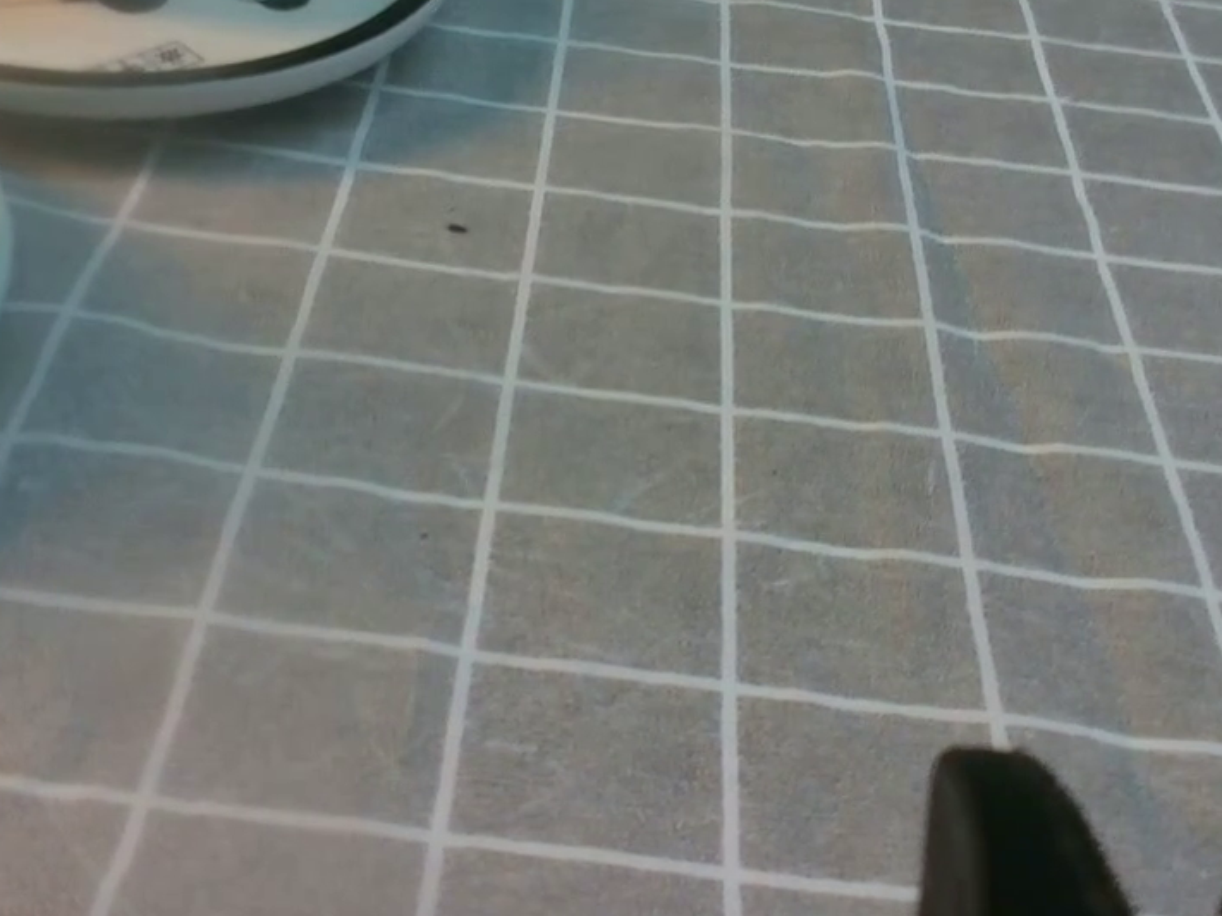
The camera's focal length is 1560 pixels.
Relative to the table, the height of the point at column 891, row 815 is 0 cm.
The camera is 23 cm above the table.
